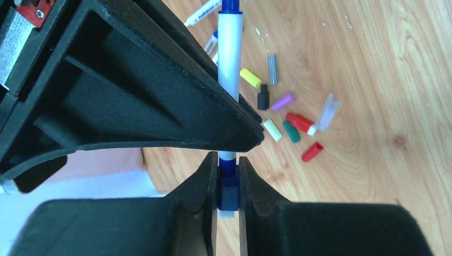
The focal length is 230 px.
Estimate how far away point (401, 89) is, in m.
0.21
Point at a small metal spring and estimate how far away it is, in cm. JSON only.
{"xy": [272, 57], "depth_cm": 27.4}
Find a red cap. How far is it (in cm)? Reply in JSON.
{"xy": [316, 148], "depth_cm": 28.3}
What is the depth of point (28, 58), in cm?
7.3
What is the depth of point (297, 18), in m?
0.25
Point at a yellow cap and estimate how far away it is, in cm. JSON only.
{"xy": [247, 74], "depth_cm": 30.7}
